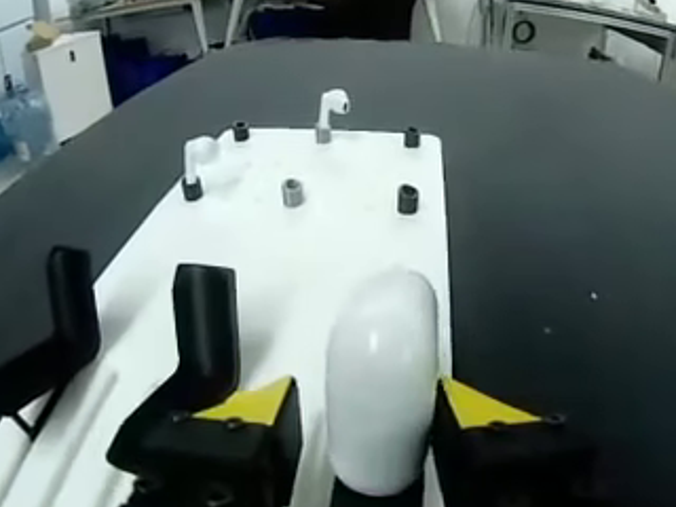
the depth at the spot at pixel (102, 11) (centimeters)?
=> 243.0 cm
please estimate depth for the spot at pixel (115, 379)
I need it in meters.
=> 0.148 m
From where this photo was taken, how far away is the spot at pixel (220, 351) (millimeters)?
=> 134 mm
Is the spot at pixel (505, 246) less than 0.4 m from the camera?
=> yes
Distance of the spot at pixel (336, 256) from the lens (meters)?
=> 0.201 m
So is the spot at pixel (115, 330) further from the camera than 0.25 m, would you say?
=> no
